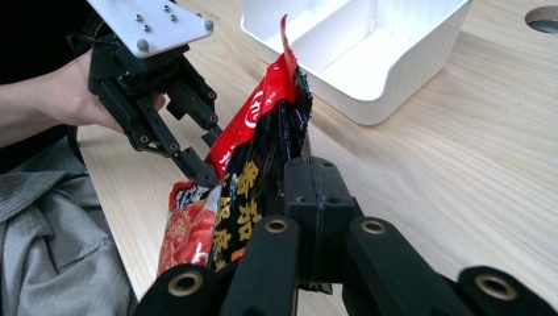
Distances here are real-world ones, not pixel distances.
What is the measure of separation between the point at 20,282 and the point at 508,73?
0.53m

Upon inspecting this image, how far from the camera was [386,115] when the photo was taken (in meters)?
0.28

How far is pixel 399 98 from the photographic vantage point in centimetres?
27.8

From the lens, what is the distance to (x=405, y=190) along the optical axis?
253 millimetres

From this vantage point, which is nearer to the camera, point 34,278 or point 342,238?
point 342,238

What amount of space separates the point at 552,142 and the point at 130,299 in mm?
419

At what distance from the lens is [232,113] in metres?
0.36

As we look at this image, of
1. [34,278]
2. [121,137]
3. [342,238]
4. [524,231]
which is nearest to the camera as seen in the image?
[342,238]

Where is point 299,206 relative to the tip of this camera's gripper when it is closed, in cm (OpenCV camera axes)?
(-0.3, 0.6, -3.6)

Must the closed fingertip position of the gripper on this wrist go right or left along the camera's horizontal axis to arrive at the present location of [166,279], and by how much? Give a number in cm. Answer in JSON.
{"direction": "left", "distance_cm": 3.1}

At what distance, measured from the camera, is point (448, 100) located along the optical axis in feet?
0.95

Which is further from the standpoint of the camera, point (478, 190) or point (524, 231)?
point (478, 190)

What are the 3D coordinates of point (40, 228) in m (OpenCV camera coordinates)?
(-0.266, 0.079, 0.316)

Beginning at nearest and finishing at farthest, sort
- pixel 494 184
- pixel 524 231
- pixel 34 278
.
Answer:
pixel 524 231 → pixel 494 184 → pixel 34 278

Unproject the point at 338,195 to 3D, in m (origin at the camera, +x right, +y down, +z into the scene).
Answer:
(0.017, 0.011, 0.081)

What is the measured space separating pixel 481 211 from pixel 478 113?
4.01 inches

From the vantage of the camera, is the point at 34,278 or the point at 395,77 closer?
the point at 395,77

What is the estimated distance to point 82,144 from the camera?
15.69 inches

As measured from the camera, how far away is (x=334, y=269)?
7.7cm

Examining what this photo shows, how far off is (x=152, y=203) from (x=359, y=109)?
0.24 meters

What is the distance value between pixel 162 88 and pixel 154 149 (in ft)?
0.18

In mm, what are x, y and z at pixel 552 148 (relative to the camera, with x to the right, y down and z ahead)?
(233, -8, 242)

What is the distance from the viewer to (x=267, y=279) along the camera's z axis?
0.175 ft

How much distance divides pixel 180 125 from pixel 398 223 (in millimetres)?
278

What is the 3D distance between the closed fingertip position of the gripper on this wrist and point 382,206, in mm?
165

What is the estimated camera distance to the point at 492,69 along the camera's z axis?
298 millimetres

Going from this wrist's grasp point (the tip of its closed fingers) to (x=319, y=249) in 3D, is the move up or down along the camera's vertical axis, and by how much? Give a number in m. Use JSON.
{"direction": "down", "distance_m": 0.018}
